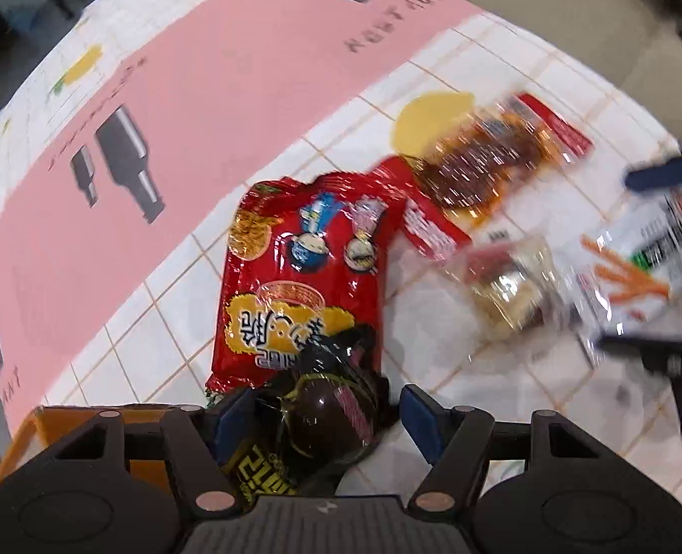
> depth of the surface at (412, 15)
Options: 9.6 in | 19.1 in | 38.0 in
9.6 in
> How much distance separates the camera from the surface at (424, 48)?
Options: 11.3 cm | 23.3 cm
23.3 cm
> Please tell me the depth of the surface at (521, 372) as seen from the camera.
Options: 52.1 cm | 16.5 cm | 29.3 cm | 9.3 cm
16.5 cm
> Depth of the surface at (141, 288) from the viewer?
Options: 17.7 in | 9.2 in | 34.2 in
9.2 in
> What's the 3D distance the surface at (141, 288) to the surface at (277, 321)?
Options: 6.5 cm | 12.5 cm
12.5 cm
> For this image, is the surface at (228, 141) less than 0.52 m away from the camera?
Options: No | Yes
Yes
